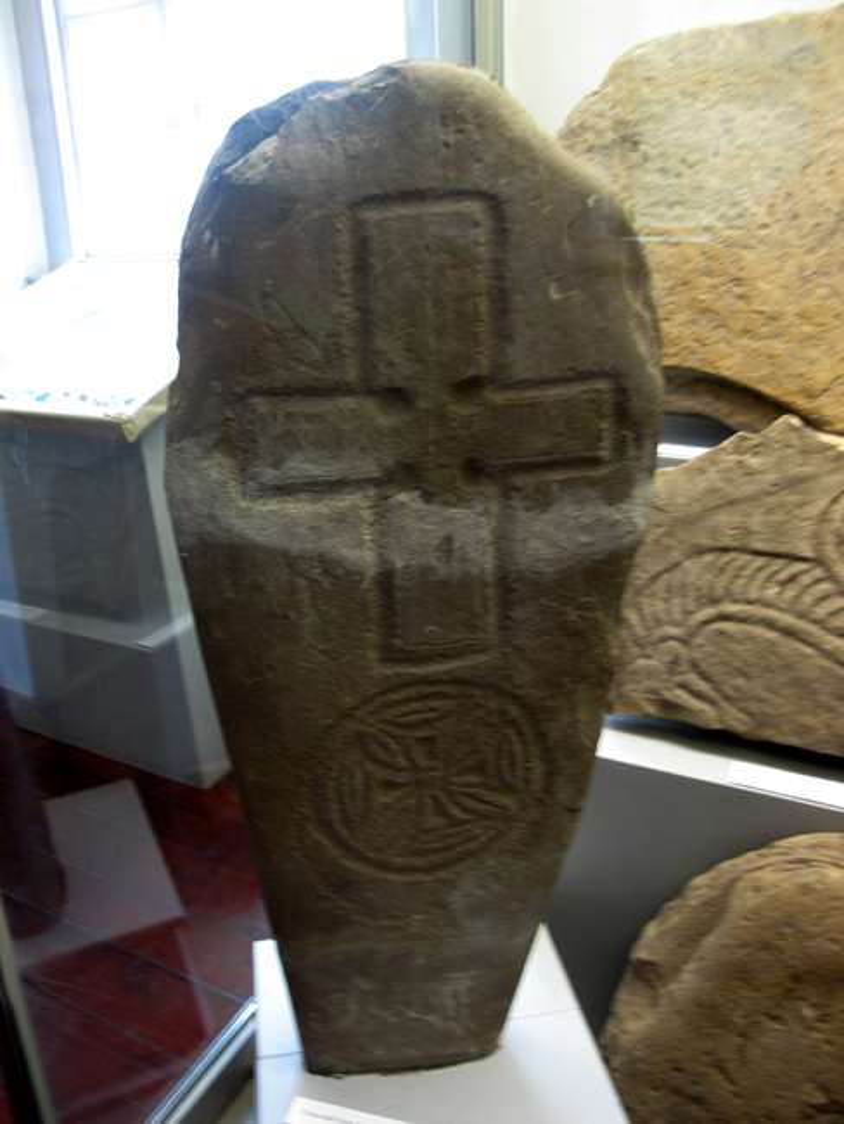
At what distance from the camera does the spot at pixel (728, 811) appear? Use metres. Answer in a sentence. The camera depth at the spot at pixel (728, 811) is 1.91 meters.
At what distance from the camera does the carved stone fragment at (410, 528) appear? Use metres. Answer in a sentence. The camera depth at the carved stone fragment at (410, 528) is 1.38 meters.
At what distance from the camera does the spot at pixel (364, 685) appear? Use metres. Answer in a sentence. The camera depth at the spot at pixel (364, 685) is 1.42 meters.
